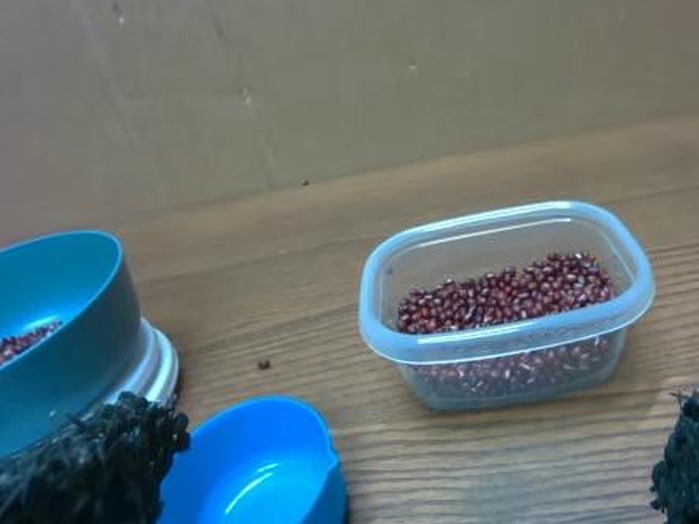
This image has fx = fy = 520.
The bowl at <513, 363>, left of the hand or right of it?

right

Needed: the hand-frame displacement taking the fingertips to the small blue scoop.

10 cm to the left, 17 cm down, 13 cm forward

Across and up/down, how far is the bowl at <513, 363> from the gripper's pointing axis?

4 cm to the right, 10 cm down

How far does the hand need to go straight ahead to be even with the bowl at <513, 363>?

14 cm

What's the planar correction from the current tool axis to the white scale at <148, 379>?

18 cm to the left, 15 cm down

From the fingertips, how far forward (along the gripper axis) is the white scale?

19 cm

